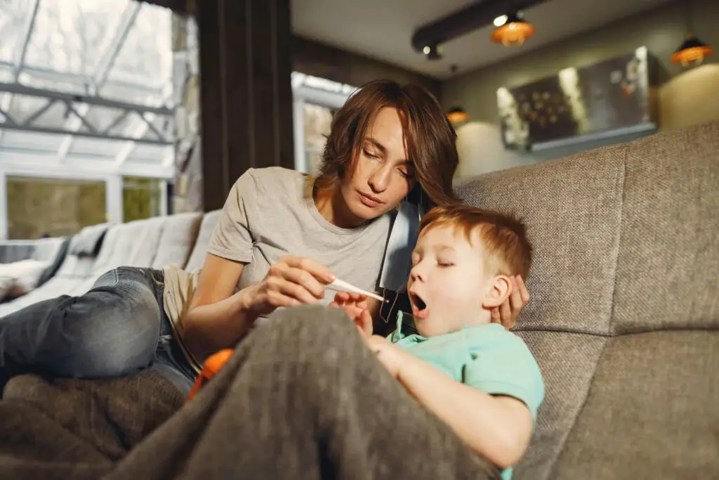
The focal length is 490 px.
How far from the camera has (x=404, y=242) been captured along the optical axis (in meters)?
1.35

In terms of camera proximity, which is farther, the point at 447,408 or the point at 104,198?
the point at 104,198

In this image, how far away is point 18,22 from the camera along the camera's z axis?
424cm

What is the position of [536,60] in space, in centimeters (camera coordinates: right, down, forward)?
(191, -194, 532)

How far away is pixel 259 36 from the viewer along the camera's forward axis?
367 centimetres

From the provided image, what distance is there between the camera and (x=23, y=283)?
3.15m

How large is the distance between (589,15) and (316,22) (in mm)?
2554

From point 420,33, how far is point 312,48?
1.09 m

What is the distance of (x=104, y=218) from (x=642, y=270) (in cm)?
675

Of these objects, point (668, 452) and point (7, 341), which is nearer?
point (668, 452)

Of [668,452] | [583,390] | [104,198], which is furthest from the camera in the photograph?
[104,198]

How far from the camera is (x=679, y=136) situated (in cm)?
102

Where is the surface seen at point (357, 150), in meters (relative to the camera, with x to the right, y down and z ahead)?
(0.00, -0.22, 1.22)

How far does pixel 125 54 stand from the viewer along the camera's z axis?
497 cm

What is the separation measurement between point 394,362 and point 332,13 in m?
4.38

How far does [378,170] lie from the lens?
1201mm

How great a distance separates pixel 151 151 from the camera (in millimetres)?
6840

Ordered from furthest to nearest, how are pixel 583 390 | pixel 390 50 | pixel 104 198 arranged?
pixel 104 198, pixel 390 50, pixel 583 390

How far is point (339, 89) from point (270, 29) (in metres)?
2.00

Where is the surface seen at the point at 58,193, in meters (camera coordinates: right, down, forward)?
(-3.78, -0.58, 6.18)

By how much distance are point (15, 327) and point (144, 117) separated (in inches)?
217

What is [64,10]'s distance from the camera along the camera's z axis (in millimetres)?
4211

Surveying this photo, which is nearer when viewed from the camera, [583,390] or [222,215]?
[583,390]
